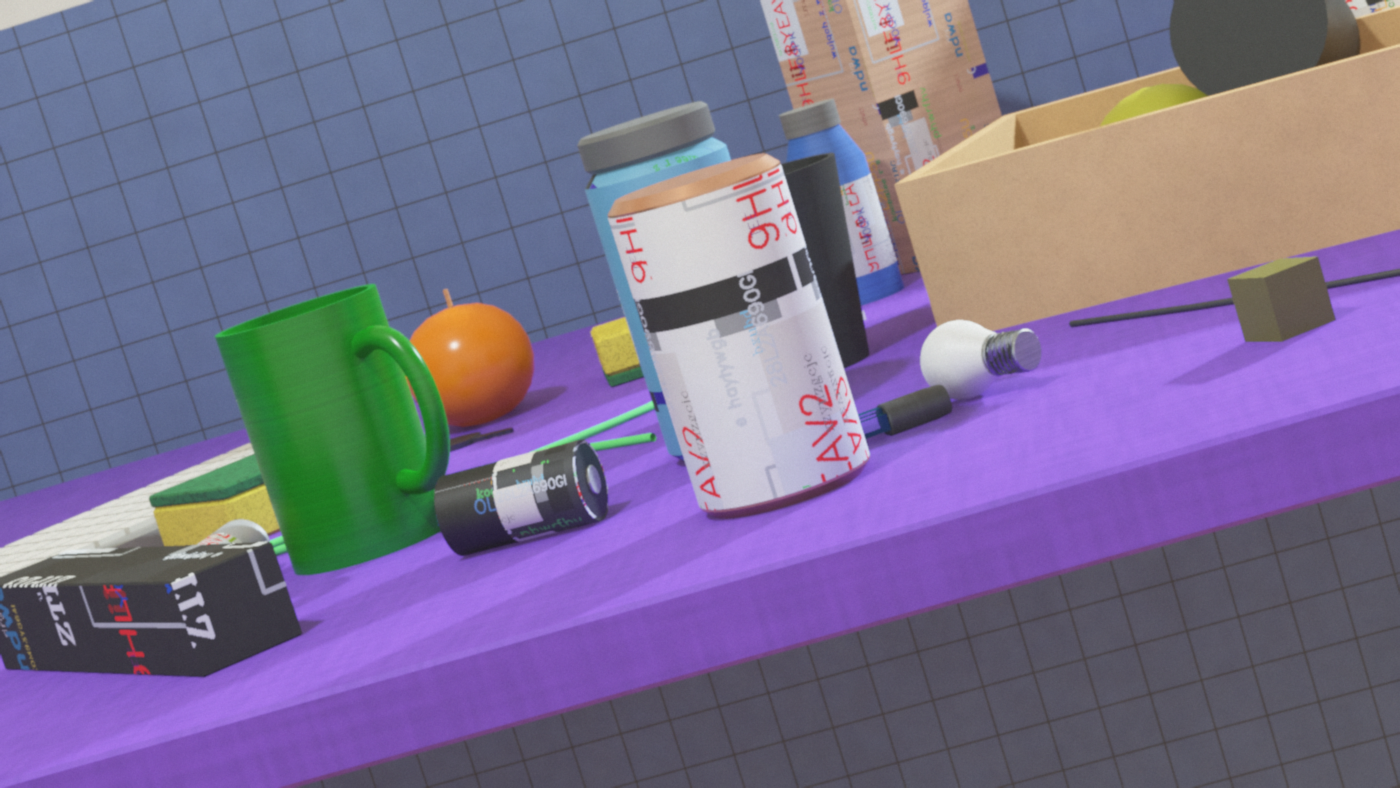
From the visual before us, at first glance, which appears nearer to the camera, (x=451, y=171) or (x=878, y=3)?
(x=878, y=3)

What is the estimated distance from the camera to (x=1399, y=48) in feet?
4.170

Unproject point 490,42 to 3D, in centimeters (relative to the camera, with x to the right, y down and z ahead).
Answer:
(-12.9, -21.6, 186.8)

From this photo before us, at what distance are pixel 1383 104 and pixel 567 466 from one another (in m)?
0.384

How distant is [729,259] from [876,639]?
85.6cm

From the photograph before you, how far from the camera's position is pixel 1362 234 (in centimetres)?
129.5

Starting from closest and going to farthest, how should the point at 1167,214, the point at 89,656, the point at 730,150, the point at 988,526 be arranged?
the point at 988,526 → the point at 89,656 → the point at 1167,214 → the point at 730,150

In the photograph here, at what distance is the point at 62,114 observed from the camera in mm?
1902

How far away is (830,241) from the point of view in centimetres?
137.8

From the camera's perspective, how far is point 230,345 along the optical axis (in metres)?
1.267

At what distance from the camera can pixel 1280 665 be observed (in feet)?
6.188

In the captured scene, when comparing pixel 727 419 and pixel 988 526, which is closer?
pixel 988 526

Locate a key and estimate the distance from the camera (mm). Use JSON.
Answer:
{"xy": [475, 438], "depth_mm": 1523}

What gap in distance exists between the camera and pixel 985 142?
147.2 centimetres

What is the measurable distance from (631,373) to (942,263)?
25.8 cm

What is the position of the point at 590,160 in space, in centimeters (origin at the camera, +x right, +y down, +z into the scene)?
(-4.4, -9.5, 123.5)

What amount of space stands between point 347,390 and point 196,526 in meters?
0.212

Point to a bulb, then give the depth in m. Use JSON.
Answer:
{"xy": [976, 357], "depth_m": 1.185}

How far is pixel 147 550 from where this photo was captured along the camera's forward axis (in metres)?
1.220
